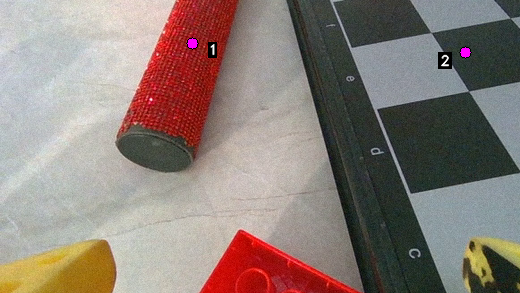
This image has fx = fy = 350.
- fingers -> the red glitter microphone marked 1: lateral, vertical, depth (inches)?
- The fingertips will meet the red glitter microphone marked 1 after a gripper-frame move of 2.1in to the left, 1.0in up and 5.1in forward.
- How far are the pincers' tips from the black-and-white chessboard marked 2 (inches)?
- The distance separating the black-and-white chessboard marked 2 from the fingertips is 5.1in.
